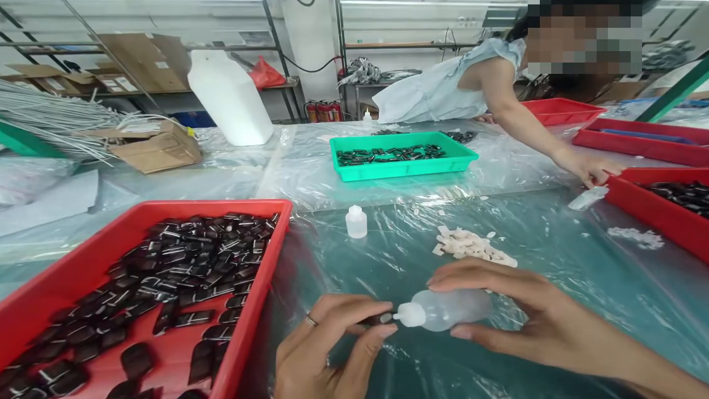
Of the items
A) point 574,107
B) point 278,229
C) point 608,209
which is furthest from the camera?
point 574,107

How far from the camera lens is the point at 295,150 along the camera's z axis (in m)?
0.697

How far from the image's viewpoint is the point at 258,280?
228 millimetres

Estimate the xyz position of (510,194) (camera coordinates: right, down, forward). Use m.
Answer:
(0.361, -0.016, 0.434)

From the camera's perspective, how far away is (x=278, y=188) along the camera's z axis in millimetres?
490

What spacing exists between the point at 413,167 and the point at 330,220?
0.283 metres

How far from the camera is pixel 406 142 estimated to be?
26.76 inches

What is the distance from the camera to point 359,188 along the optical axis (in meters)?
0.482

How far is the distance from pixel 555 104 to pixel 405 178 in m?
0.853

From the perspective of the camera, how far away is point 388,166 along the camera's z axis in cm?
50.5

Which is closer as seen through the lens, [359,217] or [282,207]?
[359,217]

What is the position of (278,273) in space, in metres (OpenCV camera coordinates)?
(-0.116, 0.150, 0.303)

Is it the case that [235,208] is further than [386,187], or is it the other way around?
[386,187]

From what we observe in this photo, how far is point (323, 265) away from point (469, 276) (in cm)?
21.7

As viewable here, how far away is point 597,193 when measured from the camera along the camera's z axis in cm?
35.1

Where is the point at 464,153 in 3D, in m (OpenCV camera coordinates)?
(0.296, -0.164, 0.518)

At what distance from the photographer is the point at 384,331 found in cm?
13.9

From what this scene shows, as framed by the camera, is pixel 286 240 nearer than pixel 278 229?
No

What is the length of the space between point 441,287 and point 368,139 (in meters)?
0.652

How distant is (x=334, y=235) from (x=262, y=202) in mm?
156

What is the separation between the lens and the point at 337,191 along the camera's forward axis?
472 millimetres

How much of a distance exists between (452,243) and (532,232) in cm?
16.8

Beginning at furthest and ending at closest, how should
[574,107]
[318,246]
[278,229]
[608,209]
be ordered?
[574,107] > [608,209] > [318,246] > [278,229]
